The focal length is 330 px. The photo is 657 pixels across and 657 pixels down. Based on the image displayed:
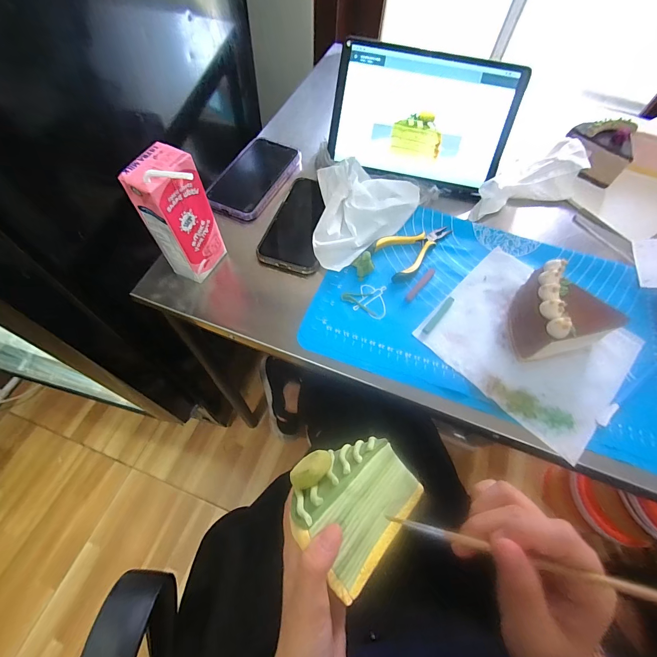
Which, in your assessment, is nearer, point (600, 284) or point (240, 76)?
point (600, 284)

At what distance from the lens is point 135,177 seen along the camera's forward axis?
0.276 metres

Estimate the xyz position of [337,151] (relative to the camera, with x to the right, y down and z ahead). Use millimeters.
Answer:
(13, -260, 487)

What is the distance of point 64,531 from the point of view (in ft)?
2.856

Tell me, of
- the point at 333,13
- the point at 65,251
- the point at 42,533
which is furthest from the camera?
the point at 42,533

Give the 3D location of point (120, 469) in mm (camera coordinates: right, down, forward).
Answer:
(-599, 404, 953)

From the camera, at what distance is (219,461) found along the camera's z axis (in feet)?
3.199

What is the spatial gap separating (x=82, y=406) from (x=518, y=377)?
1.180 meters

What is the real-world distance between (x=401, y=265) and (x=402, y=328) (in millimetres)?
91

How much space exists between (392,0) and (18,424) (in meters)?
2.512

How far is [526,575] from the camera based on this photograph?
0.168m

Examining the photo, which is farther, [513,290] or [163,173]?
[513,290]

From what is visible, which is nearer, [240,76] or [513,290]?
[513,290]

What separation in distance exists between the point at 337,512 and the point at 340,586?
0.134 ft

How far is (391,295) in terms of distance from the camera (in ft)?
1.291

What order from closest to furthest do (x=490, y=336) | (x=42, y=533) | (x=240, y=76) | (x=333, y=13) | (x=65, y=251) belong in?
(x=490, y=336)
(x=65, y=251)
(x=333, y=13)
(x=240, y=76)
(x=42, y=533)

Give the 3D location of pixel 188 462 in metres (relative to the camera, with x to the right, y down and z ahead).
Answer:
(-0.408, 0.391, 0.967)

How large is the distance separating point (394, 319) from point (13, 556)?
114.4 cm

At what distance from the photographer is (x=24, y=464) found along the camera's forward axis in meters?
0.936

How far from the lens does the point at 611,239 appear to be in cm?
45.1

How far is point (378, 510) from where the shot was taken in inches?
8.95

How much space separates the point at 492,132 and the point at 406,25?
77.25 inches

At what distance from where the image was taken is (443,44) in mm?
1857
